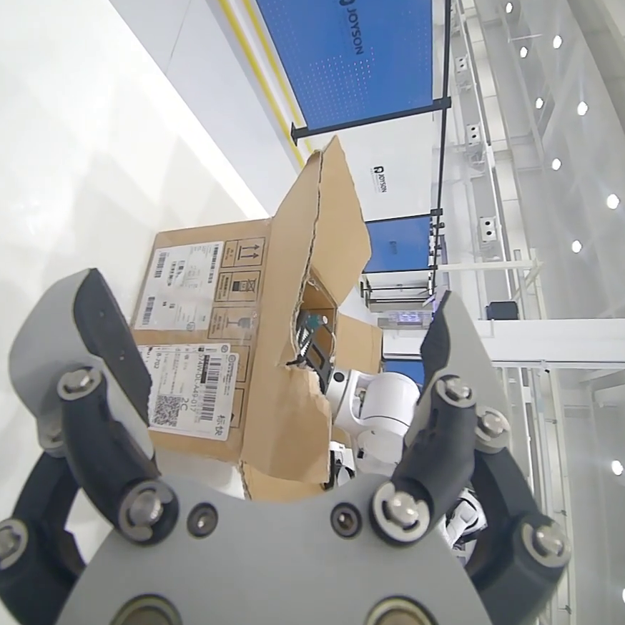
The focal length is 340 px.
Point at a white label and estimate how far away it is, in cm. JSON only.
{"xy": [193, 380], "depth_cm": 32.1}
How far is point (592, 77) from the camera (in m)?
6.446
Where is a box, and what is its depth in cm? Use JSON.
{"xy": [225, 294], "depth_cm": 34.1}
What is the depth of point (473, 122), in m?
7.550
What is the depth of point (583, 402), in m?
6.513
